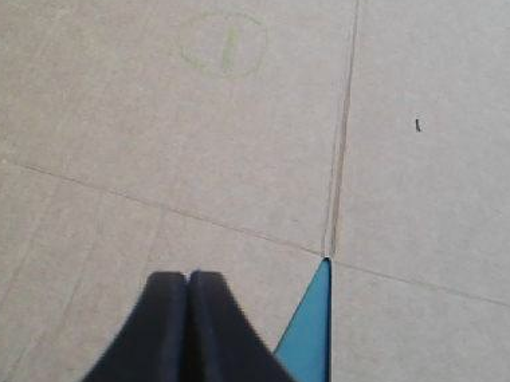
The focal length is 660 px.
* **the lid near [153, 83] forward separation from the fingertips along the gripper's pointing direction:** 20 cm
